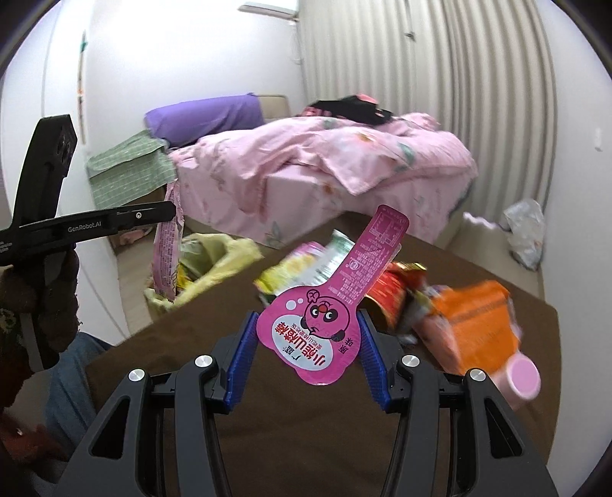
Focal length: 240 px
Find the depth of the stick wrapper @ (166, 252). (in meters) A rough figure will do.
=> Approximately 0.19 m
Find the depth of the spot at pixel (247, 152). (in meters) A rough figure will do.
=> Approximately 0.68 m
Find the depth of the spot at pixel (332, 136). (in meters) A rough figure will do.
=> Approximately 0.55 m
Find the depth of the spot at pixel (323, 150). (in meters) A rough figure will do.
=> Approximately 0.53 m
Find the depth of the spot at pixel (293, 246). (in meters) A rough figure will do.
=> Approximately 0.42 m
